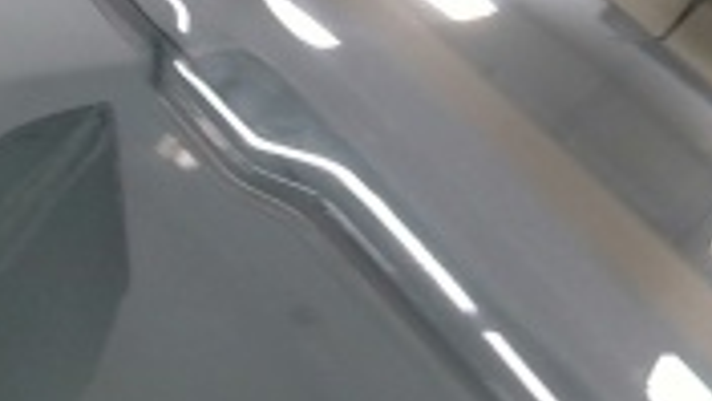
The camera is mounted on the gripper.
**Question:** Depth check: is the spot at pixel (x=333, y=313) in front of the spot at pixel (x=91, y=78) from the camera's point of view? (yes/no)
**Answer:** yes

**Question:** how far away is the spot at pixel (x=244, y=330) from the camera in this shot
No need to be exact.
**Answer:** about 6 inches

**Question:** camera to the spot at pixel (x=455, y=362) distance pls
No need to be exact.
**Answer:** about 5 inches

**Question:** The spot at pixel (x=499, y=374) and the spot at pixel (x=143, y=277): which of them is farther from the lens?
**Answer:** the spot at pixel (x=143, y=277)

